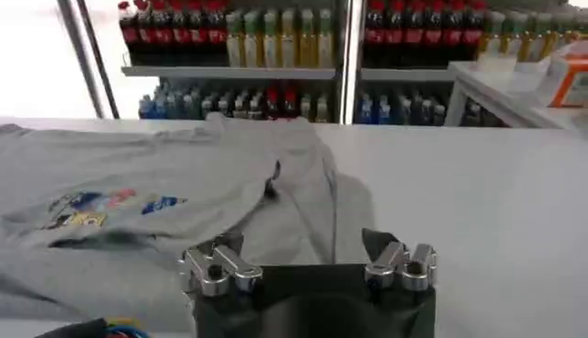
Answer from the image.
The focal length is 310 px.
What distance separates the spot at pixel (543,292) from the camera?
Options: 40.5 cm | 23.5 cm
23.5 cm

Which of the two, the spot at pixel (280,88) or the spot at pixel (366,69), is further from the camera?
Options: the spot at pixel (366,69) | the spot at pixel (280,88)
the spot at pixel (280,88)

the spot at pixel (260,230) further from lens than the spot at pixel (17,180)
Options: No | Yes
No

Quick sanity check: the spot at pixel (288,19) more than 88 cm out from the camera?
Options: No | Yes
Yes

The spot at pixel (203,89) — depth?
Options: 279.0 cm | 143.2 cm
143.2 cm

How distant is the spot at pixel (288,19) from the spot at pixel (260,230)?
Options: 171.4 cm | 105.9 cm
105.9 cm

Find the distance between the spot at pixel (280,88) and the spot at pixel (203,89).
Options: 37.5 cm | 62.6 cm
37.5 cm

